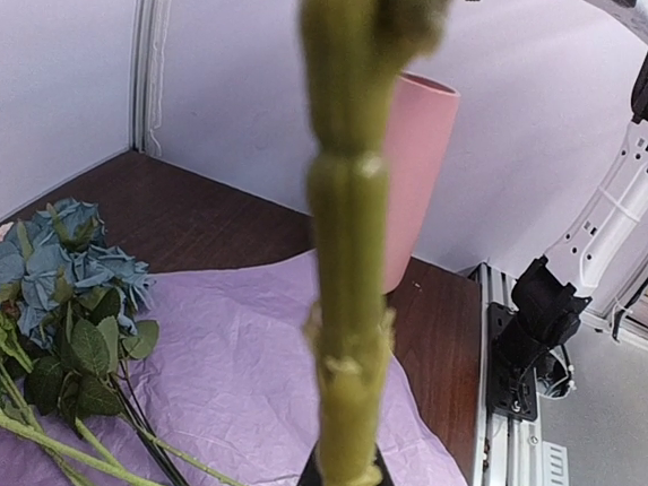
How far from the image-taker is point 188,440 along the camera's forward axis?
0.28m

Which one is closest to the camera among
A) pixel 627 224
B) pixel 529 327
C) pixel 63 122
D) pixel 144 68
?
pixel 627 224

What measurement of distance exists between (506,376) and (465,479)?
153 mm

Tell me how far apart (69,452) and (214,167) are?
0.59 m

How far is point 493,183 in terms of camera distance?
55.3cm

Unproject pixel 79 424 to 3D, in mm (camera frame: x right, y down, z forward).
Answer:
(-204, 146, 246)

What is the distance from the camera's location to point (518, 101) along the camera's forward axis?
47.5cm

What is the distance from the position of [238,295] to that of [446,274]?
330 millimetres

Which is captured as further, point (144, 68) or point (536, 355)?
point (144, 68)

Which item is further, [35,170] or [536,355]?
[35,170]

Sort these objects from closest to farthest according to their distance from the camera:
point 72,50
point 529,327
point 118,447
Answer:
1. point 118,447
2. point 529,327
3. point 72,50

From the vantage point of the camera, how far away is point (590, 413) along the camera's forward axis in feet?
1.28

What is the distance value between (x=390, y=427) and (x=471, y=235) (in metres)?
0.39

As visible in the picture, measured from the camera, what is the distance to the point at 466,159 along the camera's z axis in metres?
0.55

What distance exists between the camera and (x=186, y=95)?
2.144 feet

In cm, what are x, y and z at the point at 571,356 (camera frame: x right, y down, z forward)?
(37.5, 17.0, 47.5)

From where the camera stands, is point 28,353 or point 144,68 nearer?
point 28,353

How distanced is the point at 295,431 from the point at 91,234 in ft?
0.95

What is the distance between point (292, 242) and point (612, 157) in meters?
0.52

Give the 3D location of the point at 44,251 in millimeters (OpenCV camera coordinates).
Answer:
(-242, 5, 269)

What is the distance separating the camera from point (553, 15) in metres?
0.39

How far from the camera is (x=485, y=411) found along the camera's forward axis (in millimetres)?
376

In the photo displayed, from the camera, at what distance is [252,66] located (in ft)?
1.93
